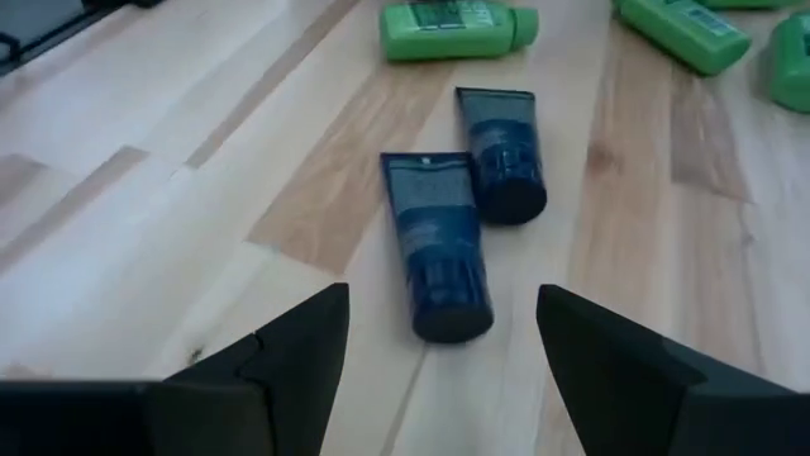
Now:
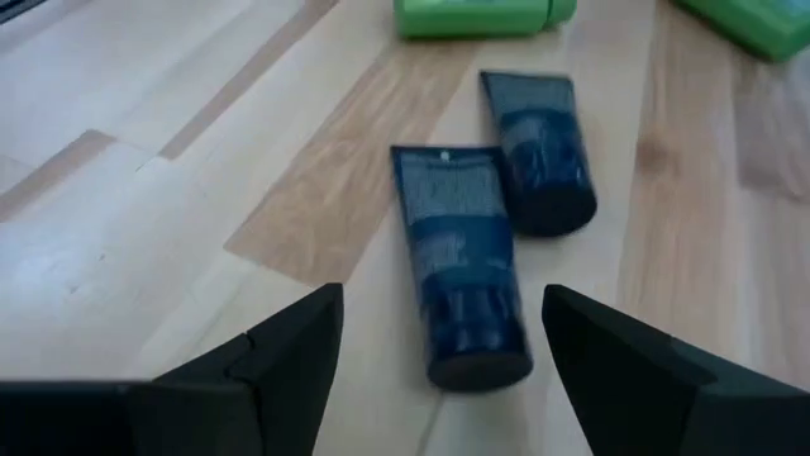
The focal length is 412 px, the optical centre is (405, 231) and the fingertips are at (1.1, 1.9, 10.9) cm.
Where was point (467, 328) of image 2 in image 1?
[441, 289]
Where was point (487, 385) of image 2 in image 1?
[460, 336]
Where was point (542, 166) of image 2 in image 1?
[503, 167]
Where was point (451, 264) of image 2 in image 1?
[430, 243]
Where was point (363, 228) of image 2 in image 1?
[360, 220]
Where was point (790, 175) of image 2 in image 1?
[714, 172]
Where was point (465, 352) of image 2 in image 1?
[439, 307]
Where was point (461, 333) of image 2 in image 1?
[437, 293]
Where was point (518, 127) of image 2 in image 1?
[485, 134]
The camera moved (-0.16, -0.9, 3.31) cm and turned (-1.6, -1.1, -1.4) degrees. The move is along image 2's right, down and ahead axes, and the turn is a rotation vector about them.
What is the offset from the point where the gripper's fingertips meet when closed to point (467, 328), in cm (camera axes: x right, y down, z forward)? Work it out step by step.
In image 1: (441, 289)
Lens distortion: small
Without the rotation = (441, 289) rotated by (1.6, 1.1, 1.4) degrees = (448, 278)
Shift in y = 278 - 328 = -50 px
Pixels from centre = 278 - 231 = 47 px
Depth = (focal length * move down - pixels from centre * move ahead) / shift = (412 * (-0.9) - 47 * 3.31) / (-50) = (-370.8 - 155.57) / (-50) = -526.37 / (-50) = 10.5 cm
Right of the camera = (x - centre x) * depth / focal length = (467 - 405) * 10.5 / 412 = 1.6 cm
Down from the camera = (y - centre y) * depth / focal length = (328 - 231) * 10.5 / 412 = 2.5 cm
From the fingertips = (right, down, depth) - fingertips = (1.6, 2.5, 10.5) - (1.1, 1.9, 10.9) = (0.5, 0.6, -0.4) cm
Between the fingers? yes
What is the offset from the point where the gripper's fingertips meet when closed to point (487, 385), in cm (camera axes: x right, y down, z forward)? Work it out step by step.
In image 1: (460, 336)
Lens distortion: small
Without the rotation = (460, 336) rotated by (1.6, 1.1, 1.4) degrees = (465, 325)
Shift in y = 325 - 385 = -60 px
Pixels from centre = 325 - 231 = 94 px
Depth = (focal length * move down - pixels from centre * move ahead) / shift = (412 * (-0.9) - 94 * 3.31) / (-60) = (-370.8 - 311.14) / (-60) = -681.94 / (-60) = 11.4 cm
Right of the camera = (x - centre x) * depth / focal length = (487 - 405) * 11.4 / 412 = 2.3 cm
Down from the camera = (y - centre y) * depth / focal length = (385 - 231) * 11.4 / 412 = 4.3 cm
From the fingertips = (right, down, depth) - fingertips = (2.3, 4.3, 11.4) - (1.1, 1.9, 10.9) = (1.2, 2.4, 0.5) cm
Between the fingers? no
